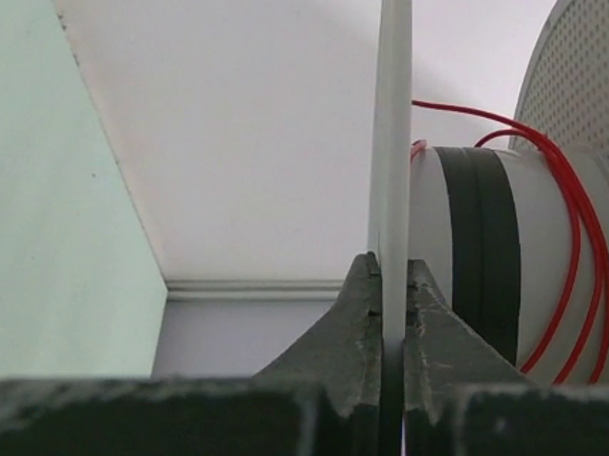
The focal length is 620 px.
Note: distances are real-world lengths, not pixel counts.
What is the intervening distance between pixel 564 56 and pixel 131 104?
624 mm

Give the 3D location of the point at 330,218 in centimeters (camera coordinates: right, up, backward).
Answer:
(4.0, 1.4, -90.4)

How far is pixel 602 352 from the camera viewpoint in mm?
151

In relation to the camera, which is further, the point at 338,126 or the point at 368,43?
the point at 338,126

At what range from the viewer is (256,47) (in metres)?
0.666

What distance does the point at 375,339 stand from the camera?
9.6 centimetres

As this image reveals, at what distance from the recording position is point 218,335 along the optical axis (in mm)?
1033

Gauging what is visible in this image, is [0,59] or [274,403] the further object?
[0,59]

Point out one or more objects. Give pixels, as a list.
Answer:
- thin red cable (572, 271)

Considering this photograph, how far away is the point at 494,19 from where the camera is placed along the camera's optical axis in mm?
610

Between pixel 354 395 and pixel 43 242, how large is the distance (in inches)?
22.78

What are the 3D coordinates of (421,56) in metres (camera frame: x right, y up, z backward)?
(0.129, 0.189, -0.658)

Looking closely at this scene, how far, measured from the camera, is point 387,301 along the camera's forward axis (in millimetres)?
102

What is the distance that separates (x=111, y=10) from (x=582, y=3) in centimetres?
55.8

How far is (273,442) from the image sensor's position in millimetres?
34

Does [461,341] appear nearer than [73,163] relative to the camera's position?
Yes

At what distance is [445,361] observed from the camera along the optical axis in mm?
85

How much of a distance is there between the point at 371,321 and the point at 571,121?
0.121 meters
